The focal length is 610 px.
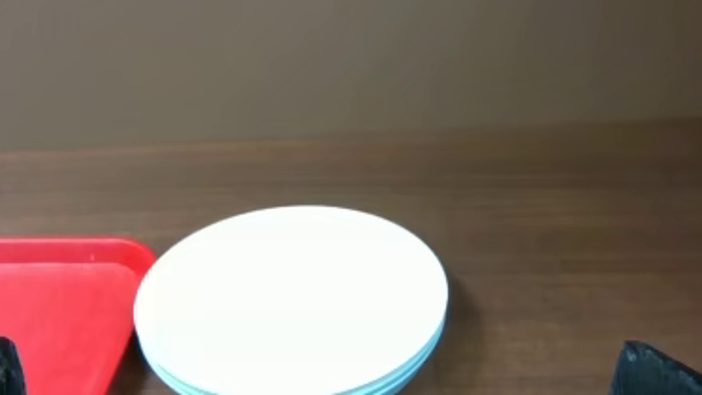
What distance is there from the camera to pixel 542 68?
0.60 metres

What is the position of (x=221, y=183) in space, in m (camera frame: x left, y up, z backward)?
(0.116, 0.013, -0.540)

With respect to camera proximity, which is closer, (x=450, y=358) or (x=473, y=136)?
(x=450, y=358)

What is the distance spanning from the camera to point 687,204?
19.25 inches

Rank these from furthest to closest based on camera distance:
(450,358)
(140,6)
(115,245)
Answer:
(140,6) > (115,245) > (450,358)

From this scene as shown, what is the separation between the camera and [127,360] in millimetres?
352

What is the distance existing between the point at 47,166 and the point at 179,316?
12.41 inches

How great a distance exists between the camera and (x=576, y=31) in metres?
0.58

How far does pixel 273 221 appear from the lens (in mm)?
433

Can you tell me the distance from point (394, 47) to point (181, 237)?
0.27 meters

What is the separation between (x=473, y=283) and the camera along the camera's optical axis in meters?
0.41

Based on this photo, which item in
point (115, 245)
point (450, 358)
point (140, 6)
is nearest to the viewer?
point (450, 358)

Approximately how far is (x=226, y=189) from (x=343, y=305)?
0.647 ft

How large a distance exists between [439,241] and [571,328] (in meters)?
0.11

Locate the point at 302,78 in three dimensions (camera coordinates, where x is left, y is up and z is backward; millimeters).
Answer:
(49, 118, -594)

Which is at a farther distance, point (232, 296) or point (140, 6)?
point (140, 6)

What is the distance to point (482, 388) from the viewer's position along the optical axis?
13.14 inches

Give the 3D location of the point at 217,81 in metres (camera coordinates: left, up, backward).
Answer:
(0.133, 0.115, -0.592)

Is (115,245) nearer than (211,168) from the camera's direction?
Yes

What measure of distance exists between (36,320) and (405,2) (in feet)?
1.33

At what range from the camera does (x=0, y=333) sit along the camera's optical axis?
0.37 metres

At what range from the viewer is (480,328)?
373 millimetres

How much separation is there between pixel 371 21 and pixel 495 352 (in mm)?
337
